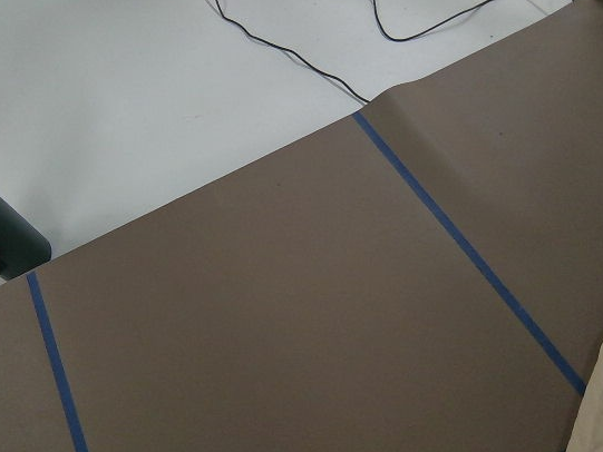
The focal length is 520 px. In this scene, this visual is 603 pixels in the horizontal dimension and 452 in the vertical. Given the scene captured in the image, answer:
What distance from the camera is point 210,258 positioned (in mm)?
534

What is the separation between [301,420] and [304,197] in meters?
0.23

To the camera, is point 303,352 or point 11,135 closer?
point 303,352

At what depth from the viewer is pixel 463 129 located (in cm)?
58.8

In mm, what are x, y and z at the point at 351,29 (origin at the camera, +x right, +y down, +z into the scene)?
(80, -316, 833)

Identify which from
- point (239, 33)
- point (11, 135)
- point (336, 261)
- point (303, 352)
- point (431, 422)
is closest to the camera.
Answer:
point (431, 422)

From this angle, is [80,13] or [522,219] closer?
[522,219]

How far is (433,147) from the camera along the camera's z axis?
0.58 metres

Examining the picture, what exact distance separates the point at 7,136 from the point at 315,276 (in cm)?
56.1

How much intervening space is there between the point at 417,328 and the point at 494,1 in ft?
2.02

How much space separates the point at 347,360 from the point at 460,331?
10.7 centimetres

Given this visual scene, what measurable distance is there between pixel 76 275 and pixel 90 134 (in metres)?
0.31

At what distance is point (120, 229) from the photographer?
1.834 ft

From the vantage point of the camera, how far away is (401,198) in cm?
55.1

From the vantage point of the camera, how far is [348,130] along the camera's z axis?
600 mm

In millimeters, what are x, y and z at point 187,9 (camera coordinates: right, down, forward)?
(-196, -374, 890)

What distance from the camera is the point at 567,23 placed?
65.3 cm

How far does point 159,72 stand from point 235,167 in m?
0.23

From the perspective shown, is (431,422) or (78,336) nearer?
(431,422)

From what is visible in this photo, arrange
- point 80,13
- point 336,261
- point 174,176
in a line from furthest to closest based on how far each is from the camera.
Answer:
point 80,13
point 174,176
point 336,261

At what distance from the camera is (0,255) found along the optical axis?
1.904ft

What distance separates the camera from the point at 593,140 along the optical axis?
0.57 meters

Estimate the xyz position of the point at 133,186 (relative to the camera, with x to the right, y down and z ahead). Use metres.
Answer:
(-0.232, -0.055, 0.713)
